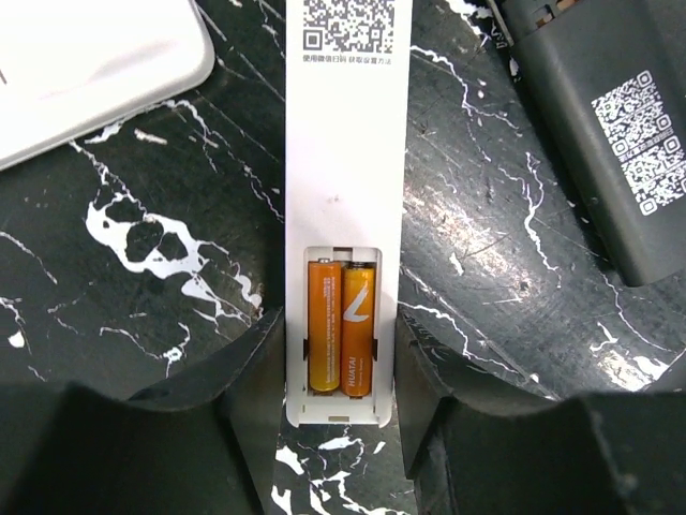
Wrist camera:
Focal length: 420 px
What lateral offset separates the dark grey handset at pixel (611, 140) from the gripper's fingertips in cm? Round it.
right 8
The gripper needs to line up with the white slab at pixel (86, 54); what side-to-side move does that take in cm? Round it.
left 7
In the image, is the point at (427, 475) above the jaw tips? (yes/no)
no
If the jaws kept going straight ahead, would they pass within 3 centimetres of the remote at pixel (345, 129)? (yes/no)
no
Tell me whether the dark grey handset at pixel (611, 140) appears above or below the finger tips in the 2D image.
above
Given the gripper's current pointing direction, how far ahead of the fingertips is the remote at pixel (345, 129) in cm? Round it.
2
